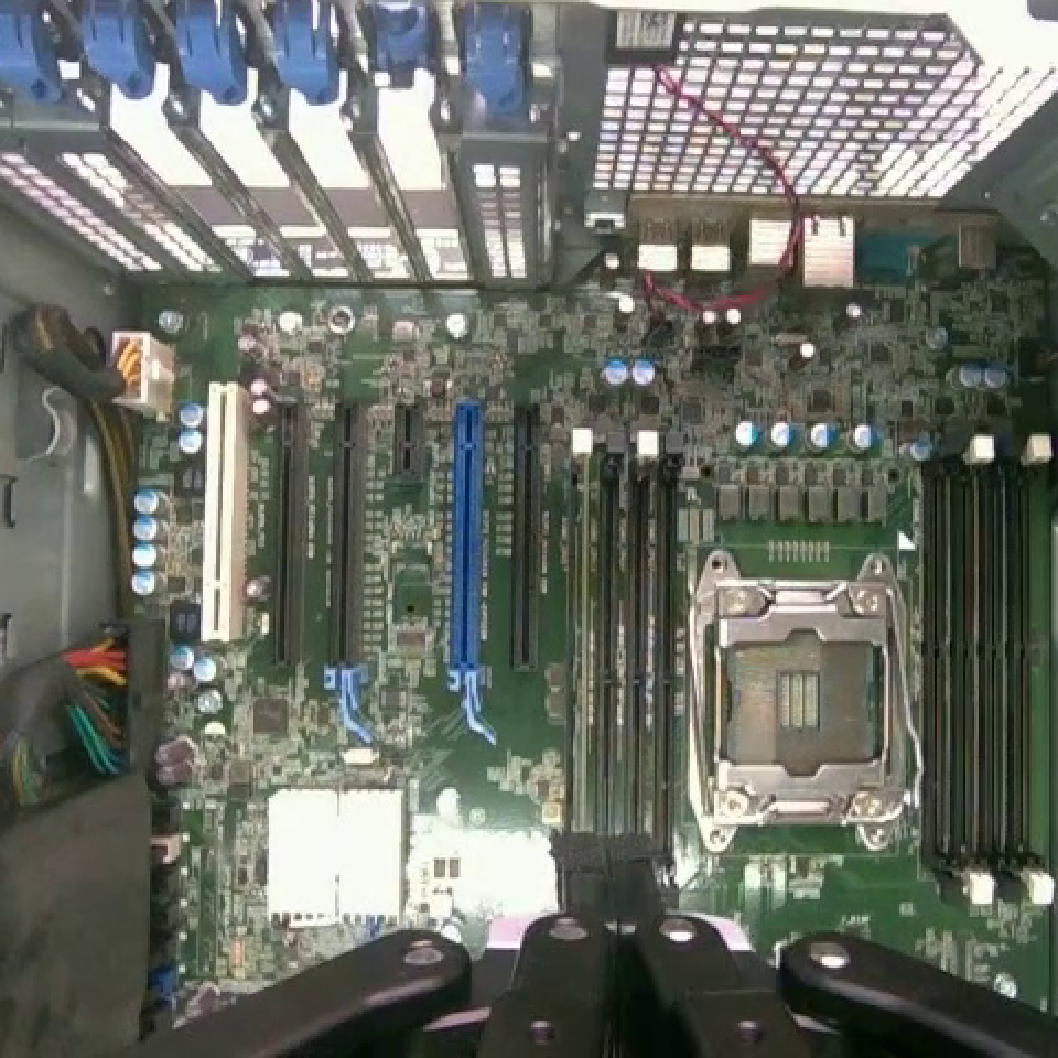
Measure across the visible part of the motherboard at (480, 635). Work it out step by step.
Actual size ~ 30.5 cm
Edge pixels: (173, 639), (1048, 630)
Size in pixels = sqrt((1048 - 173)**2 + (639 - 630)**2) = 875 px
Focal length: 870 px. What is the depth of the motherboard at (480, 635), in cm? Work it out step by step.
Distance from the camera = focal length * actual size / size in pixels = 870 * 30.5 / 875 = 30.3 cm
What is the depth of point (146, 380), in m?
0.279
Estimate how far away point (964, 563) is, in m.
0.303
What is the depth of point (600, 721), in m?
0.299
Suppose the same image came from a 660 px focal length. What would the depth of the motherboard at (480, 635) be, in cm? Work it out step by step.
Distance from the camera = focal length * actual size / size in pixels = 660 * 30.5 / 875 = 23.0 cm
